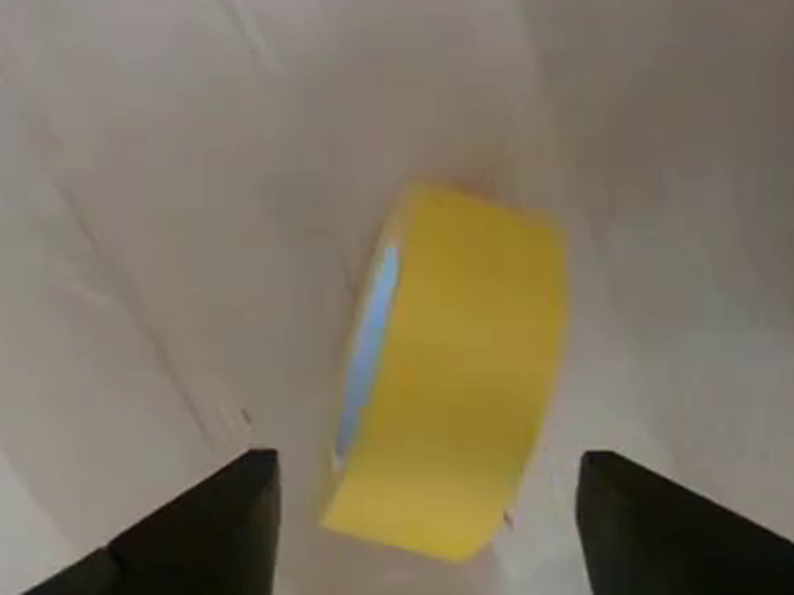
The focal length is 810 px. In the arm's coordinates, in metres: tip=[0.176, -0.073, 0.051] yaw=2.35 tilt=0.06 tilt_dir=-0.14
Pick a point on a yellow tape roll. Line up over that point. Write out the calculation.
Yellow tape roll: at (445, 375)
Where the gripper would land: (425, 476)
Gap right in the picture ~ 0.002 m
Gap up in the picture ~ 0.015 m
Picture right, in the arm's axes = (cos(yaw), sin(yaw)) = (cos(2.35), sin(2.35)) = (-0.703, 0.711)
Picture up, in the arm's axes = (-sin(yaw), cos(yaw)) = (-0.711, -0.703)
Move = gap right * picture right + gap up * picture up = 0.002 * (-0.703, 0.711) + 0.015 * (-0.711, -0.703) = (-0.012, -0.009) m
New position = tip + move = (0.176, -0.073) + (-0.012, -0.009) = (0.164, -0.082) m
Length of the move = sqrt((-0.012)**2 + (-0.009)**2) = 0.015 m
Already lined up (within 0.02 m)? 0.015 < 0.02, so yes
